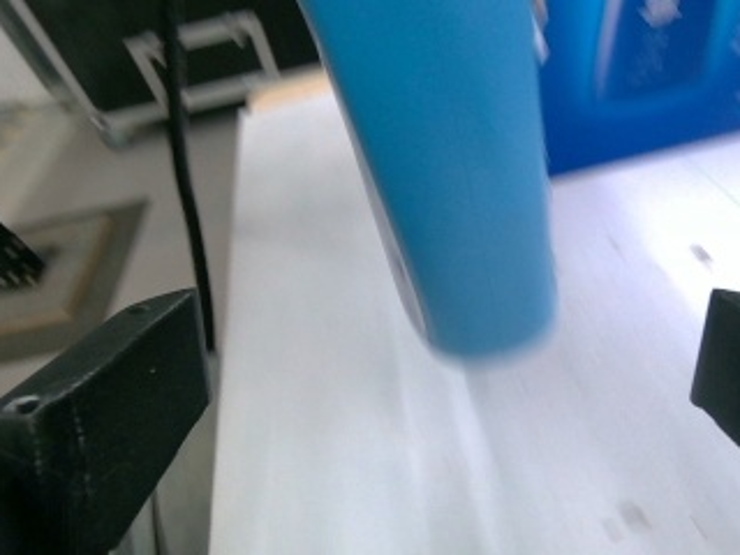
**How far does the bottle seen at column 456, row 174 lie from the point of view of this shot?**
4.1 inches or so.

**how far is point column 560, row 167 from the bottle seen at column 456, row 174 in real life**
Roughly 9.1 inches in a straight line.

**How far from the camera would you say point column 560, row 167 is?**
The camera is 12.0 inches from point column 560, row 167.

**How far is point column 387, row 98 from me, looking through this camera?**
Around 3.7 inches.

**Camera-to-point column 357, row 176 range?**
That's 14.3 inches.

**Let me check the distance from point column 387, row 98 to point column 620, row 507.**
~6.7 inches

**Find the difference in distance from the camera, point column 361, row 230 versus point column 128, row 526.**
Something like 9.8 inches.

